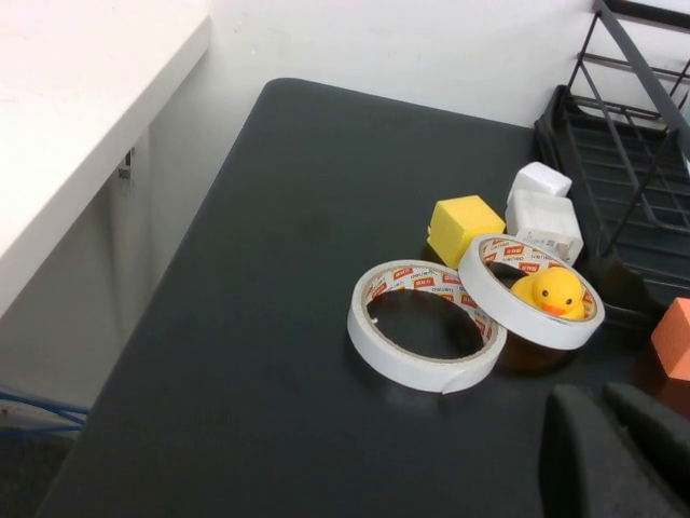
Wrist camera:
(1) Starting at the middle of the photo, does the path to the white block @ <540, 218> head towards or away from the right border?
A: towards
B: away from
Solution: A: towards
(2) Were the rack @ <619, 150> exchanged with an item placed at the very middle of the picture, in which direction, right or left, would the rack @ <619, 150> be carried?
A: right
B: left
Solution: B: left
